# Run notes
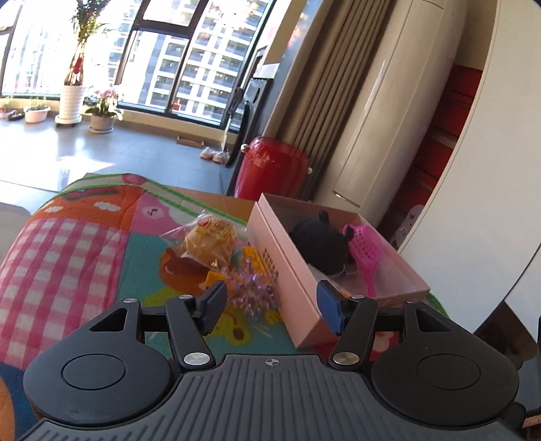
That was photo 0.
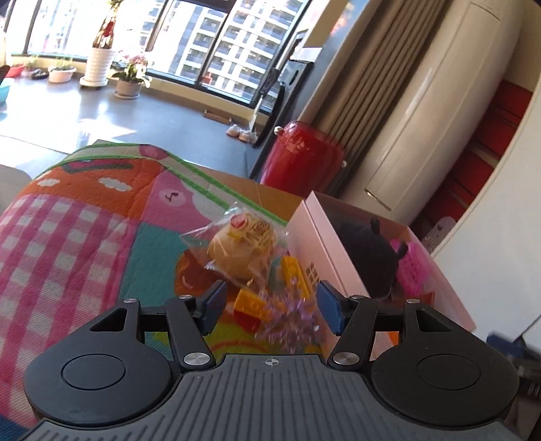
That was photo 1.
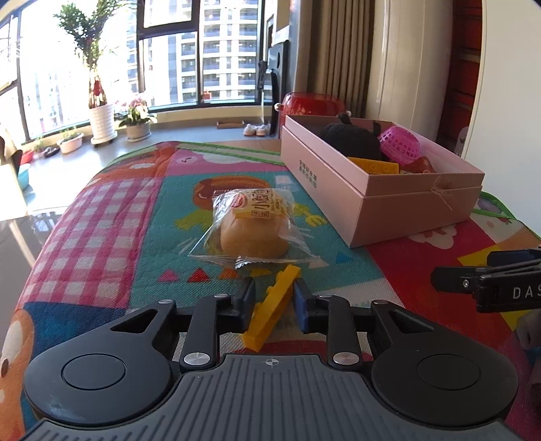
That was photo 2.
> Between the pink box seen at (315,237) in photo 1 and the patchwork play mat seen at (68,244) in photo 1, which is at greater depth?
pink box
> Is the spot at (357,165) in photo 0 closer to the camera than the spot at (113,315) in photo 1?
No.
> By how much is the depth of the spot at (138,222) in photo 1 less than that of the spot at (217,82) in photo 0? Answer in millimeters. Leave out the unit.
2155
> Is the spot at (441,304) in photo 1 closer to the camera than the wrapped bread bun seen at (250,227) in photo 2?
No.
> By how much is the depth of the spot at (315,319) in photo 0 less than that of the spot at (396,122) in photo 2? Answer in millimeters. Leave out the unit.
632
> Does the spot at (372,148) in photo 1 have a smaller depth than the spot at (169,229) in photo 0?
No.
